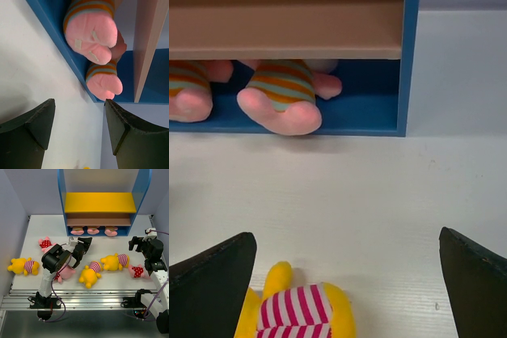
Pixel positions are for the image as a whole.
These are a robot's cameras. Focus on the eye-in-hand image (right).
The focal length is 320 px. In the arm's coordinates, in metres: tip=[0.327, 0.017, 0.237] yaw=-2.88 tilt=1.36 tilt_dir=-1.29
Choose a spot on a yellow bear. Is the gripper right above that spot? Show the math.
Yellow bear: pixel (303, 331)
Spot straight below the gripper: (369, 307)
Offset right in the picture ≈ -0.050 m
Offset up in the picture ≈ -0.029 m
Picture right, in the arm's axes = (cos(yaw), sin(yaw)) = (cos(-2.88), sin(-2.88)) = (-0.966, -0.259)
Picture up, in the arm's axes = (-sin(yaw), cos(yaw)) = (0.259, -0.966)
Move = offset right × picture right + offset up × picture up = -0.050 × (-0.966, -0.259) + (-0.029) × (0.259, -0.966) = (0.041, 0.041) m
New position = tip + move = (0.327, 0.017) + (0.041, 0.041) = (0.368, 0.058) m
Distance to move = √(0.041² + 0.041²) = 0.058 m
Lined up (within 0.02 m)? 0.058 ≥ 0.02, so no
